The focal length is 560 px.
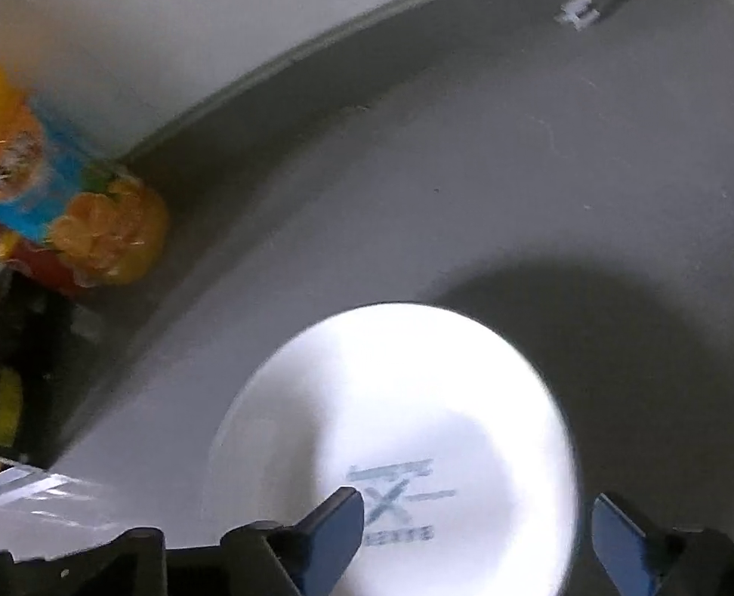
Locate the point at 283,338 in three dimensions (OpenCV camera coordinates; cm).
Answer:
(-4.6, 2.1, 30.5)

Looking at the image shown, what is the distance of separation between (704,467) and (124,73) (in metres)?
0.414

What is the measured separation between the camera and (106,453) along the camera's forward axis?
349mm

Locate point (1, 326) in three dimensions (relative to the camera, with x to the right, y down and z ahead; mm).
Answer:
(-311, 13, 395)

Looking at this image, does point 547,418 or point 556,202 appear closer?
point 547,418

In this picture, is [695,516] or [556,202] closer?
[695,516]

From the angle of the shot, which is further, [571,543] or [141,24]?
[141,24]

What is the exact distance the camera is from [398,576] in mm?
212

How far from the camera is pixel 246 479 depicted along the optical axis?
0.252m

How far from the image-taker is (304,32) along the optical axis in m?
0.343

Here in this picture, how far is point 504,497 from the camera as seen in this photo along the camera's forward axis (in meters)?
0.199

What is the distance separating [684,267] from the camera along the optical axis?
21.3cm

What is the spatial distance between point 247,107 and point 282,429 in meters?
0.230

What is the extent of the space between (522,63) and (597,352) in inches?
7.64

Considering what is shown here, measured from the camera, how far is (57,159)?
318 millimetres

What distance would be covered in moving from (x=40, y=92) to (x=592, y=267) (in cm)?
39.0

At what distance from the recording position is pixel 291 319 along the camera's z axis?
1.011 ft

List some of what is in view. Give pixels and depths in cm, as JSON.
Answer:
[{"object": "orange drink bottle", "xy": [32, 167], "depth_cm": 30.4}, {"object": "blue printed logo", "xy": [387, 501], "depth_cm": 22.8}, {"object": "matte grey countertop", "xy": [727, 289], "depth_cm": 19.9}]
